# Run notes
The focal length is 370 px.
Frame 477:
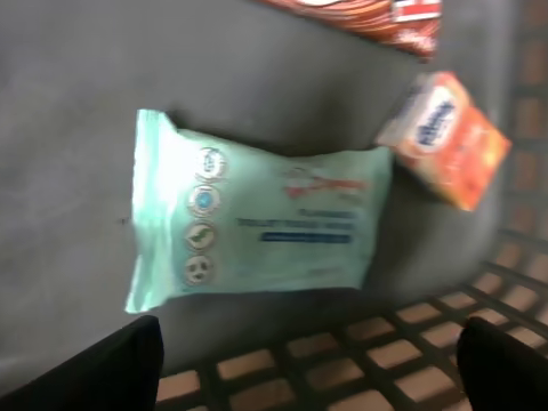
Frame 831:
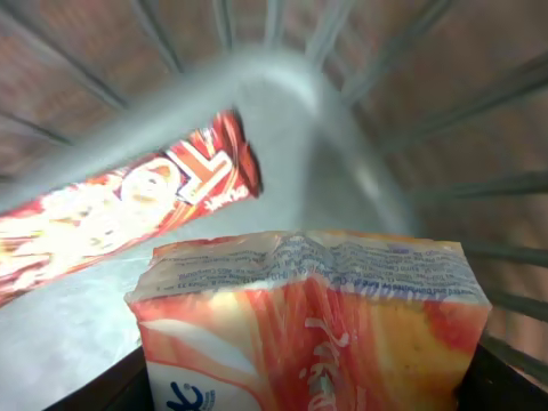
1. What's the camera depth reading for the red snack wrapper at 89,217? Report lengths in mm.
207 mm or so.
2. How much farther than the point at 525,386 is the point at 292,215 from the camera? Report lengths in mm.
Just about 172 mm.
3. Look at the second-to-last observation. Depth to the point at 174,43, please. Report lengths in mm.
168 mm from the camera.
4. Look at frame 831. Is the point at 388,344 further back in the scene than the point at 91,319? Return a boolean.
false
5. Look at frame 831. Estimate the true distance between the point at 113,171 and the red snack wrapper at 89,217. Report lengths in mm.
About 28 mm.
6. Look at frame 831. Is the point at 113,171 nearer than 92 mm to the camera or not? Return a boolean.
false
